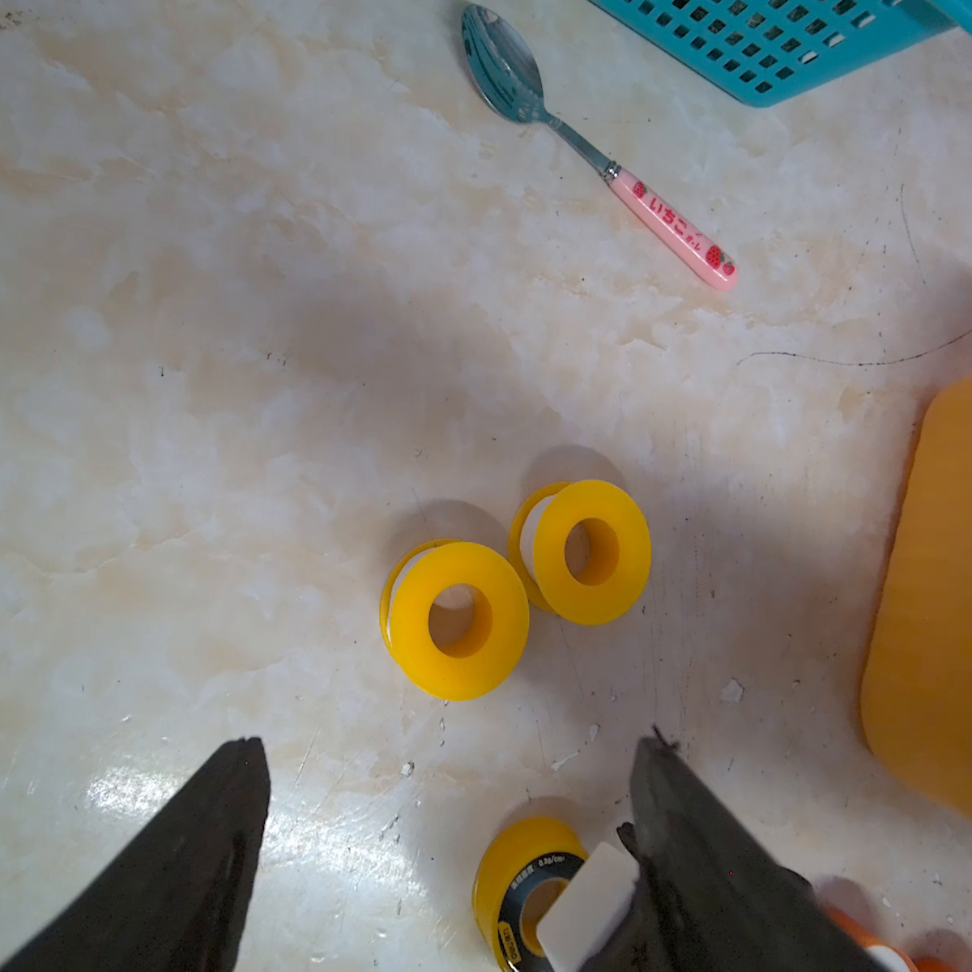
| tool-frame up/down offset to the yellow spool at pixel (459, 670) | down by 72 mm |
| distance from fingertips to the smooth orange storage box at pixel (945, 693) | 281 mm |
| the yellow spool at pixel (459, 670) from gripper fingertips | 118 mm |
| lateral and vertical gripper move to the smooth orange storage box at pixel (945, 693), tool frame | right by 232 mm, then down by 109 mm |
